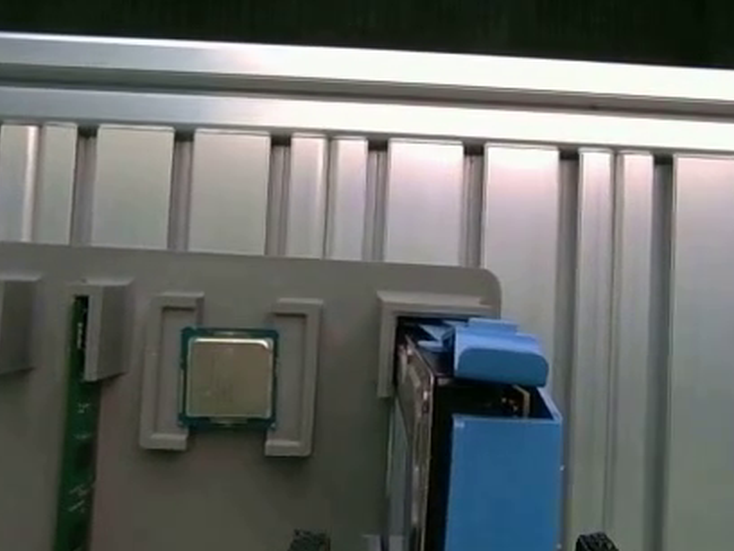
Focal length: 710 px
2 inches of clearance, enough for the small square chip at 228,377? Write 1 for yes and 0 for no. 1
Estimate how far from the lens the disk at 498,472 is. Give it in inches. 5.1 inches.
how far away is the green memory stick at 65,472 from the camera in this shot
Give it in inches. 9.9 inches.
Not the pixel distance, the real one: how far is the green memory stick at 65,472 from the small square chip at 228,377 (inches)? 2.6 inches.
